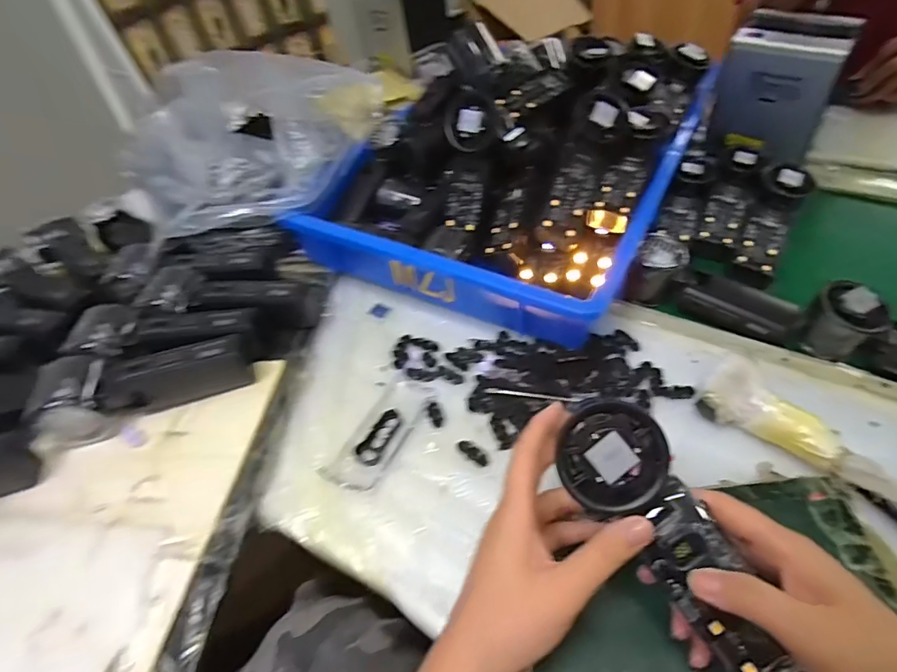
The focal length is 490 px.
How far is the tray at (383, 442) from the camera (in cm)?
40.8
